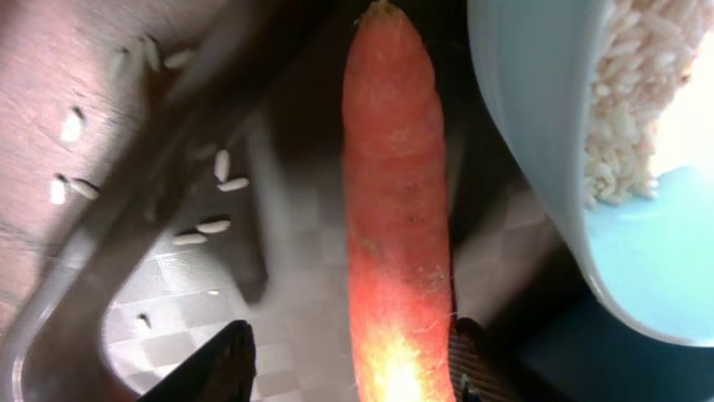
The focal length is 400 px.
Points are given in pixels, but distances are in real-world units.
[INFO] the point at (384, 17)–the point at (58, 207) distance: 7.3 centimeters.
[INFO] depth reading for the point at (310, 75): 7.6 centimeters.
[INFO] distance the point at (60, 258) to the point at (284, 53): 6.5 centimeters.
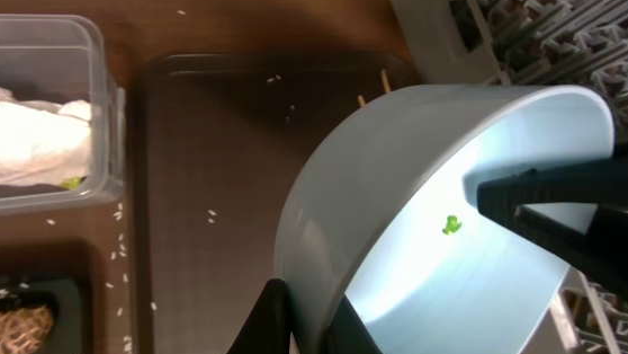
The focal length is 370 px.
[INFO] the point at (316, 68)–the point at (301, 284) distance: 32.6 centimeters.
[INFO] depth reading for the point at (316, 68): 38.2 centimeters.
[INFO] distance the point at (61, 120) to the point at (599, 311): 45.5 centimeters.
